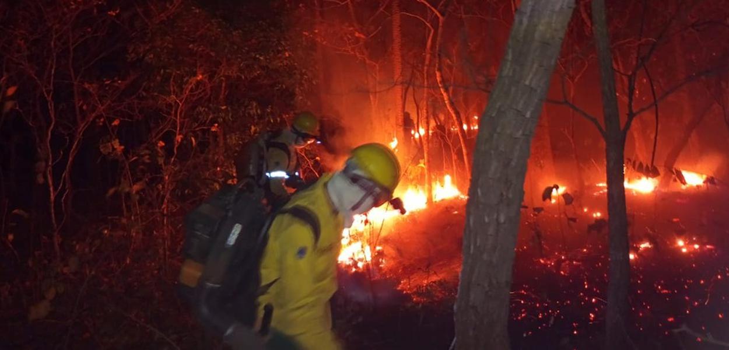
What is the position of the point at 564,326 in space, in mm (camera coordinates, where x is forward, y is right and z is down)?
(6180, 2007, 1516)

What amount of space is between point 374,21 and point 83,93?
27.7 feet

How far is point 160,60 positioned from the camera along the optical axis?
8.12m

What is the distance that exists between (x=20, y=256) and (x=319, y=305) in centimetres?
867

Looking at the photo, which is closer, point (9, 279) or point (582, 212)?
point (9, 279)

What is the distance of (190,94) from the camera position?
8.25 meters

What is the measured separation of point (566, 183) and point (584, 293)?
738 cm

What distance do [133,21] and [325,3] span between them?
20.0 ft

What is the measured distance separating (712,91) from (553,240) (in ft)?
19.2

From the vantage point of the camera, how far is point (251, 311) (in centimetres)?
266

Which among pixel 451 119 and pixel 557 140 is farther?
pixel 557 140

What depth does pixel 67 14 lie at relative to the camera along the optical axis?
741 cm

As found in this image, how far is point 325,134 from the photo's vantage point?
29.9ft

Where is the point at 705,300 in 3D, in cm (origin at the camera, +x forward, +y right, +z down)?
(658, 364, 134)

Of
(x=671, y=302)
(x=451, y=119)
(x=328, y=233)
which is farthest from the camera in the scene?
(x=451, y=119)

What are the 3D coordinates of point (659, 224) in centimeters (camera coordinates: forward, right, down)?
(1005, 481, 80)

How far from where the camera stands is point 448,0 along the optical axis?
11664 millimetres

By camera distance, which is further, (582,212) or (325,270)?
(582,212)

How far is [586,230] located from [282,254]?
863 centimetres

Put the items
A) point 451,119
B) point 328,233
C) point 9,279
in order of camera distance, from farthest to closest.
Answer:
point 451,119, point 9,279, point 328,233

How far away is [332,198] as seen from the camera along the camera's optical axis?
271cm

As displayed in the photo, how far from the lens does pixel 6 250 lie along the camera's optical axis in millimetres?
8562

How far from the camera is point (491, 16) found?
14461mm
